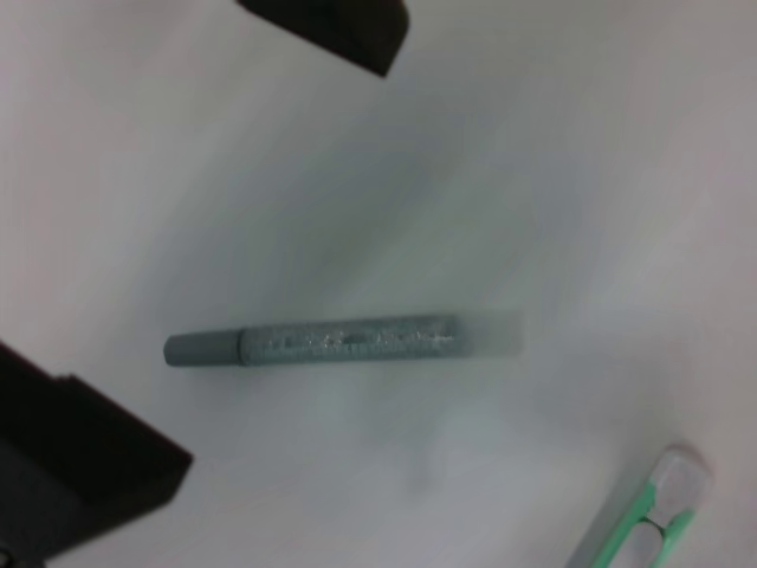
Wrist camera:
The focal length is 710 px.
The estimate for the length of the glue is 13.1 cm.
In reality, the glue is 1.4 cm wide.
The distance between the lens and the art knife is 20.7 cm.
